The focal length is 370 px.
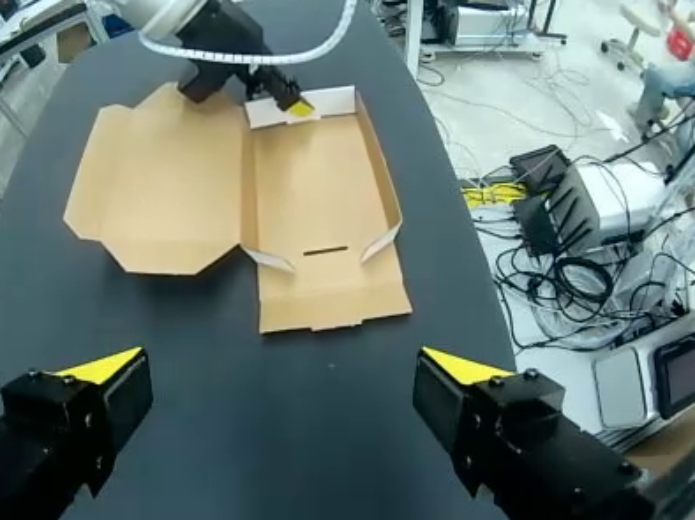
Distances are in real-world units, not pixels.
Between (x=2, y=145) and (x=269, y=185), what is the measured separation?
2518mm

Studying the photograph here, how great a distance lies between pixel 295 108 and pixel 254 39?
11.3cm

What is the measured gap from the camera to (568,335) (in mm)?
976

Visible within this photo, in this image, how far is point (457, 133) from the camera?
1.421 m

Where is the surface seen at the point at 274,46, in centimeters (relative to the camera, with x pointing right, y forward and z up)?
(-11.2, 54.2, 35.9)

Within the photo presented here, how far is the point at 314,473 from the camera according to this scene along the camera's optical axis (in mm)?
285

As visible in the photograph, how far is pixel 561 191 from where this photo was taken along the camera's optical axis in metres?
1.049

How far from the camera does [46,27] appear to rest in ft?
2.773

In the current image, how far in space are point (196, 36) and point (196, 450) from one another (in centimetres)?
40.3

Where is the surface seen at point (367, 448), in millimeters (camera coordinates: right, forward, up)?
(23, 295, -164)

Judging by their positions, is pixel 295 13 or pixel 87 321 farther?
pixel 295 13

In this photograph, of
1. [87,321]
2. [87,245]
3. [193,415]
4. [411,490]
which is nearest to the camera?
[411,490]

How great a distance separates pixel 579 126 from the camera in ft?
4.792

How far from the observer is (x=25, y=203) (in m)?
0.418

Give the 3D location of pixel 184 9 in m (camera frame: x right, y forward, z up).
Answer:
(-0.140, 0.257, 0.229)

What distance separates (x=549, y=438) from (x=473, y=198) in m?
1.251

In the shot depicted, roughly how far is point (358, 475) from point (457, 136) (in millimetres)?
1390

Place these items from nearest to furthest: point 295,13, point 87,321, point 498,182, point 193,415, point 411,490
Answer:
point 411,490 → point 193,415 → point 87,321 → point 295,13 → point 498,182

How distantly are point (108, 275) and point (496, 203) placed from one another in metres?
1.172

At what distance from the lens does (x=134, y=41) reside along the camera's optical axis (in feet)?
1.971

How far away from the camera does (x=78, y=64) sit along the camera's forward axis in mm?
589

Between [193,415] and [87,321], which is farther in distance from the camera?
[87,321]
